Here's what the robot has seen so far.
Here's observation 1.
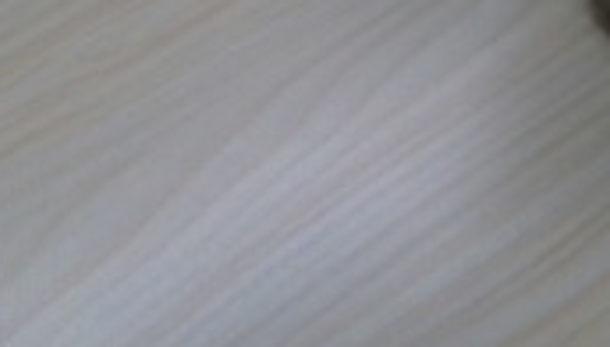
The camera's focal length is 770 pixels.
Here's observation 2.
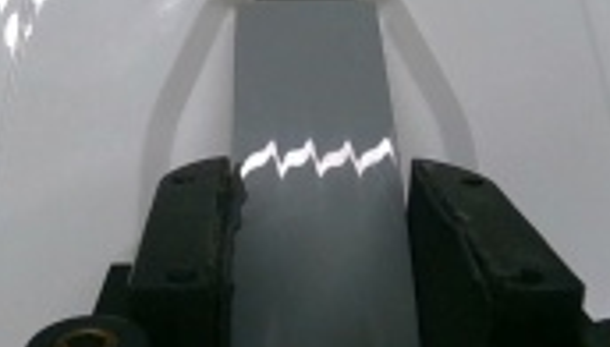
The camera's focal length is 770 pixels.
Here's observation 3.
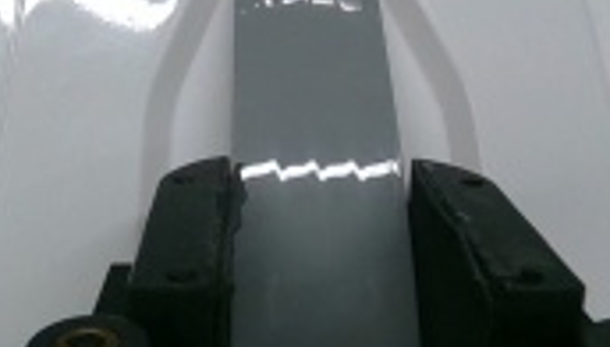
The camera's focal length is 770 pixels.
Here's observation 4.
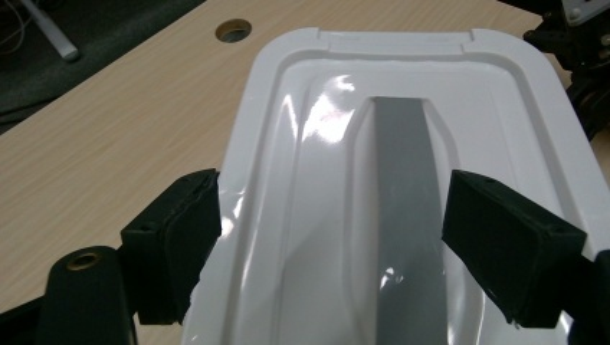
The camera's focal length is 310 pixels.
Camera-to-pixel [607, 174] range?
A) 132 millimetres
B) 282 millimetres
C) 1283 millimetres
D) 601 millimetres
B
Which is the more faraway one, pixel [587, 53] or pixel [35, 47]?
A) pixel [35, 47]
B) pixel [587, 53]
A
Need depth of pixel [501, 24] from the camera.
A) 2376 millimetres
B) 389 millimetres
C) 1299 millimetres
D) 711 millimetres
B
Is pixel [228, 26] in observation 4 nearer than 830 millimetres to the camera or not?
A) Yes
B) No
A
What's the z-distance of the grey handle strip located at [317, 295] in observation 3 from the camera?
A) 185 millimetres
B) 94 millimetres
B
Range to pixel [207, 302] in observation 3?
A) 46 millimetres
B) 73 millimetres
B
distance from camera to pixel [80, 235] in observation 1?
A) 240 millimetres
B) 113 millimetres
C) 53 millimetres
A
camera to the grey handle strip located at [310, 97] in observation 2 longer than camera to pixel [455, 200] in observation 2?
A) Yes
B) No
A
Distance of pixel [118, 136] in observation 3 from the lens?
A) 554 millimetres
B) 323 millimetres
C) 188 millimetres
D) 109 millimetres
D
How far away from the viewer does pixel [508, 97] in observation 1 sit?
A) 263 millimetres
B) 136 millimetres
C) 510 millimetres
A
